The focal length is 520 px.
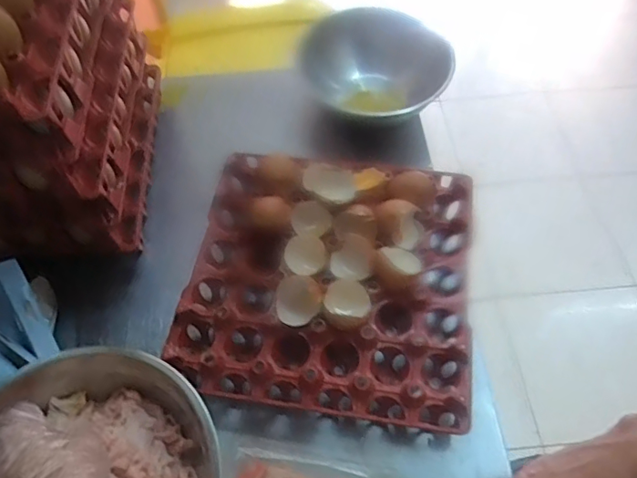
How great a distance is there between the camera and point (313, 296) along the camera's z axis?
49.5cm

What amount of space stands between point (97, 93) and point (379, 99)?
1.180ft

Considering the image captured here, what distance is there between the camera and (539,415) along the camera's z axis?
1570mm

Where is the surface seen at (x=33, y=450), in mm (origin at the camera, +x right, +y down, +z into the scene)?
(-182, 135, 331)

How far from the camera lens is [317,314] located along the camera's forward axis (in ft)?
1.62

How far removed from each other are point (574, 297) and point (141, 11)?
146.6 cm

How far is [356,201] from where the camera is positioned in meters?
0.53

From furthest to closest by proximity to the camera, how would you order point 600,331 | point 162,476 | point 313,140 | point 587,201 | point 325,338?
point 587,201
point 600,331
point 313,140
point 325,338
point 162,476

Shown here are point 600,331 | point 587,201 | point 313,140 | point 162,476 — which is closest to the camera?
point 162,476

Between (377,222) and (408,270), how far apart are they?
5.8 cm

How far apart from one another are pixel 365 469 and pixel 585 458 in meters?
0.18

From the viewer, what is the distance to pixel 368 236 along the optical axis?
0.52 meters

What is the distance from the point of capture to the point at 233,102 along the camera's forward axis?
0.71 m

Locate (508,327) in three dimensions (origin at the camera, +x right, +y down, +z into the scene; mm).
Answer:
(567, 262, 1545)

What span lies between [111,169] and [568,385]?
1519 millimetres

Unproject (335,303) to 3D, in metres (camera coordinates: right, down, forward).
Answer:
(0.016, 0.060, 0.486)

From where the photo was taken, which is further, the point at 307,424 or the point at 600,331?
the point at 600,331

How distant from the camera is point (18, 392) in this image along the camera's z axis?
44.8 cm

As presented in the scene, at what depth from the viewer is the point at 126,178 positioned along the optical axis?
56.0cm

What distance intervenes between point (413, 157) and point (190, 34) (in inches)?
24.32

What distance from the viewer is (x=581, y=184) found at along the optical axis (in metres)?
1.75

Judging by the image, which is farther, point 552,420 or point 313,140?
point 552,420

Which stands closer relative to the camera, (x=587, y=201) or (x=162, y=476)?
(x=162, y=476)
